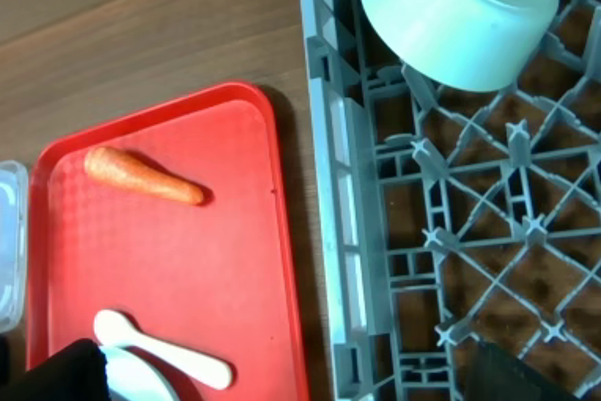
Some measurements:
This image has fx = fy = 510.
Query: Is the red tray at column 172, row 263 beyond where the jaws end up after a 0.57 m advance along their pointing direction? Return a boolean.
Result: False
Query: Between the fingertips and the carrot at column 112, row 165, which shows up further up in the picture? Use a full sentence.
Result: The carrot at column 112, row 165 is further up in the picture.
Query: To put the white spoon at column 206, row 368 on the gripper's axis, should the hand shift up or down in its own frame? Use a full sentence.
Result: In the gripper frame, pointing straight at the white spoon at column 206, row 368 requires the gripper to move down.
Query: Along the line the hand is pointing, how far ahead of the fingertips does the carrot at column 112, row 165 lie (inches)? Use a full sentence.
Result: The remaining forward travel before the fingers are even with the carrot at column 112, row 165 is 14.2 in.
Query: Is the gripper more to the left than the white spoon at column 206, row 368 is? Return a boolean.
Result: False
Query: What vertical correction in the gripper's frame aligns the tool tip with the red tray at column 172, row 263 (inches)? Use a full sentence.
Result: The up/down offset of the red tray at column 172, row 263 from the tool axis, in the gripper's frame, is 7.5 in down.
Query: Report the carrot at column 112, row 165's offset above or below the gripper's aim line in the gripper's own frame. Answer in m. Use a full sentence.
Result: The up/down move of the end effector in its own frame that lines it up with the carrot at column 112, row 165 is 0.114 m down.
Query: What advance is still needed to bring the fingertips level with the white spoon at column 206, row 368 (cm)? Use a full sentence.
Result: Depth-wise, along the approach, the white spoon at column 206, row 368 lies in front of the fingers by 24.4 cm.
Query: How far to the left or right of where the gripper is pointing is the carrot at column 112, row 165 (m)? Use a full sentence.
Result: Taken left-right from the claw, the carrot at column 112, row 165 is located 0.161 m to the left.
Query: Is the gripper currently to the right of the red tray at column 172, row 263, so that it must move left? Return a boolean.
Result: True
